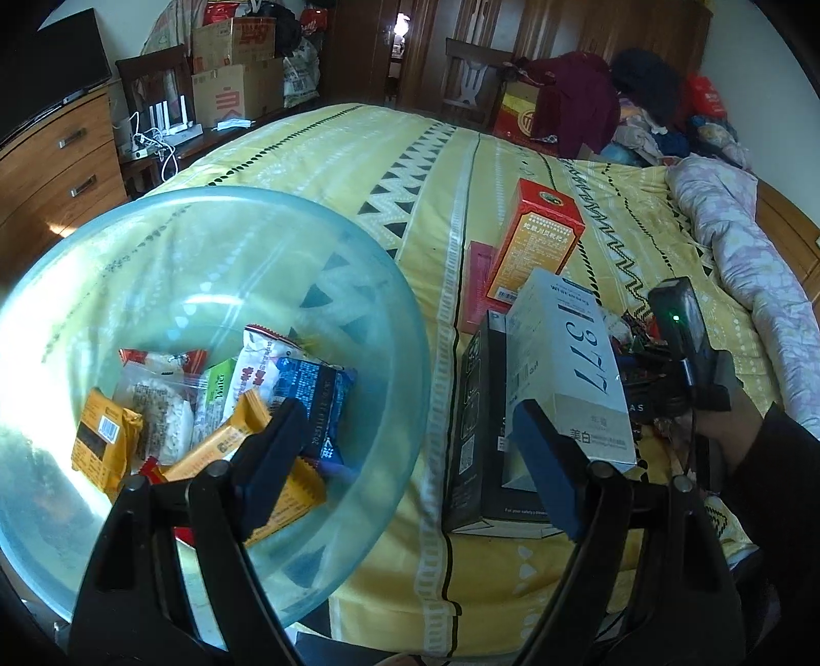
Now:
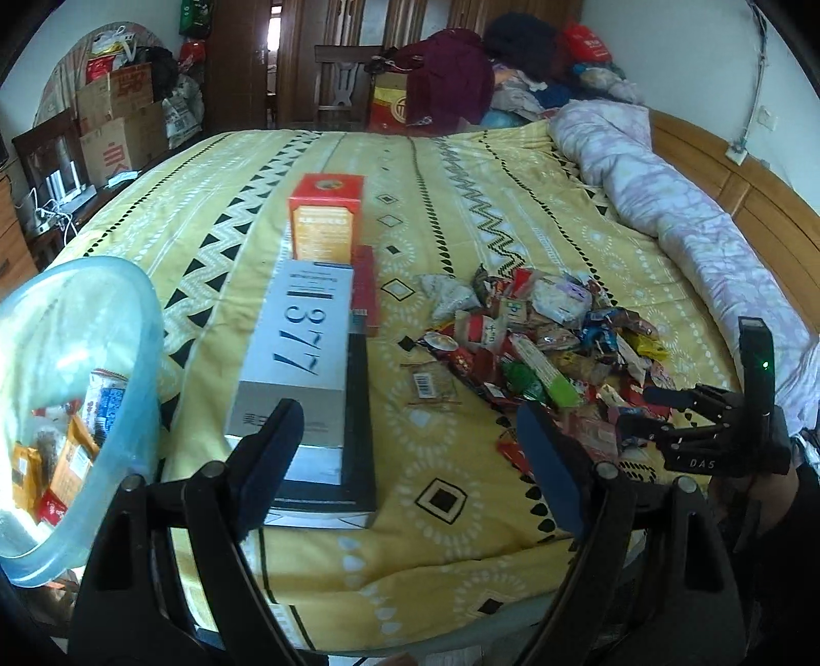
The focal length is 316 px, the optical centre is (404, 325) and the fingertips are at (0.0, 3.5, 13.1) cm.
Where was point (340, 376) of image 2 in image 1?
[623, 400]
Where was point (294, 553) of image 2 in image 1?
[478, 560]
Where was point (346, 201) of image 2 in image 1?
[573, 222]
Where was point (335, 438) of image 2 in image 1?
[632, 455]
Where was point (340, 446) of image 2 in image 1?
[635, 463]
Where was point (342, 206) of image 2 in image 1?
[568, 225]
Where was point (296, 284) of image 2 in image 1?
[561, 298]
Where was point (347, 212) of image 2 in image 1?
[571, 233]
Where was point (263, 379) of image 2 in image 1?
[574, 394]
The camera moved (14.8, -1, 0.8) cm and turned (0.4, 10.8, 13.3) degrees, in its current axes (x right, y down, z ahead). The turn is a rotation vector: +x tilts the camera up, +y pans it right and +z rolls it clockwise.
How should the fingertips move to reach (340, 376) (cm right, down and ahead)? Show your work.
Match in image 1: (623, 400)
Lens distortion: too large to triangulate
Depth by eye ~ 17.3 cm
Right of the camera = (x - centre x) * depth / focal length = (340 - 404) * 17.3 / 316 = -3.5 cm
Down from the camera = (y - centre y) * depth / focal length = (376 - 325) * 17.3 / 316 = 2.8 cm
Offset = (right, down, depth) - fingertips = (-3.5, 2.8, 17.3) - (0.0, 3.5, 13.1) = (-3.5, -0.7, 4.2) cm
Would the fingertips close on that exact spot? no
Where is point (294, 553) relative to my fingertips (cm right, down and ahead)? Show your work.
Match in image 1: (478, 560)
Lens distortion: too large to triangulate
Depth by eye ~ 18.9 cm
Right of the camera ~ -8.7 cm
Down from the camera ~ 18.0 cm
Offset = (right, down, depth) - fingertips = (-8.7, 18.0, 18.9) - (0.0, 3.5, 13.1) = (-8.7, 14.5, 5.8) cm
Would the fingertips close on that exact spot? no
